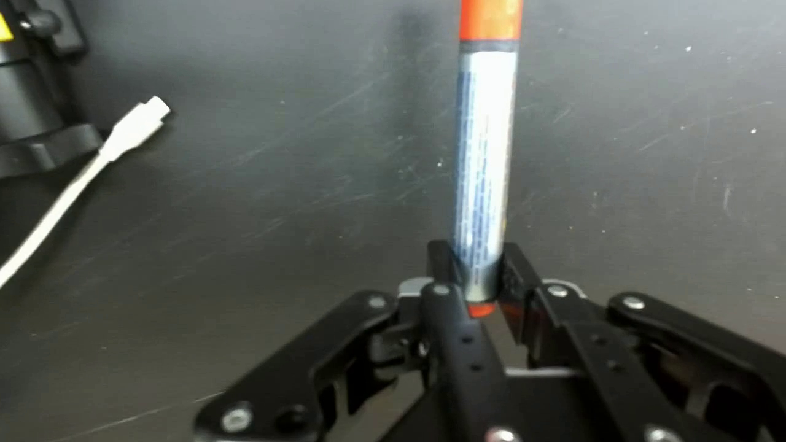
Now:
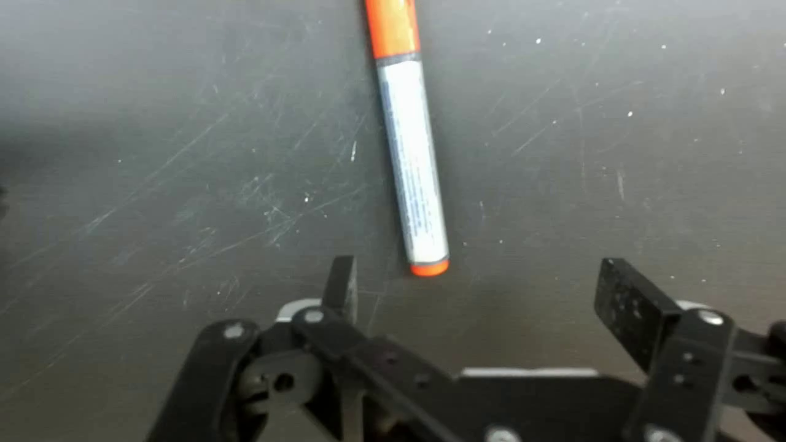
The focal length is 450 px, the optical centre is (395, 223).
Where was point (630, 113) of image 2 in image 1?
[753, 130]
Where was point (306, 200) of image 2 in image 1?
[438, 165]
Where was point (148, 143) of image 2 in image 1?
[311, 89]
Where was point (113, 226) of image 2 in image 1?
[263, 161]
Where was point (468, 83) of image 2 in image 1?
[613, 79]
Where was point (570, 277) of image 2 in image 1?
[657, 274]
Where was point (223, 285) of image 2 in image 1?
[347, 231]
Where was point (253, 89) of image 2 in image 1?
[418, 54]
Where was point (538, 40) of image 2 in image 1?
[688, 48]
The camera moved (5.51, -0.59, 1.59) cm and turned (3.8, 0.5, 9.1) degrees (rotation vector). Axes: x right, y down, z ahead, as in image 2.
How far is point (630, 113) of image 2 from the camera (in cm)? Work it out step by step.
In image 1: (753, 130)
Lens distortion: small
Without the rotation = (753, 130) rotated by (-3.8, -0.5, -9.1) degrees = (725, 107)
Disparity in x = 725 - 630 = 95 px
Pixels from centre = 725 - 395 = 330 px
Depth = (focal length · move right - pixels from centre · move ahead) / disparity = (450 · 5.51 - 330 · 1.59) / 95 = (2479.5 - 524.7) / 95 = 1954.8 / 95 = 20.6 cm
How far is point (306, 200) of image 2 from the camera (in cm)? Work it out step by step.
In image 1: (438, 165)
Lens distortion: small
Without the rotation = (438, 165) rotated by (-3.8, -0.5, -9.1) degrees = (426, 189)
Disparity in x = 426 - 306 = 120 px
Pixels from centre = 426 - 395 = 31 px
Depth = (focal length · move right - pixels from centre · move ahead) / disparity = (450 · 5.51 - 31 · 1.59) / 120 = (2479.5 - 49.29) / 120 = 2430.21 / 120 = 20.3 cm
